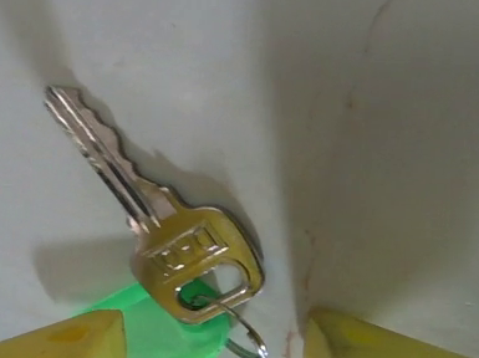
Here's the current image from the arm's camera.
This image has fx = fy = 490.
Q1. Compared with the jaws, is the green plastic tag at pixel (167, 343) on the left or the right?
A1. left

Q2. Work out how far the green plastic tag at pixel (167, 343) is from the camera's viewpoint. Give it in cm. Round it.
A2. approx. 10 cm

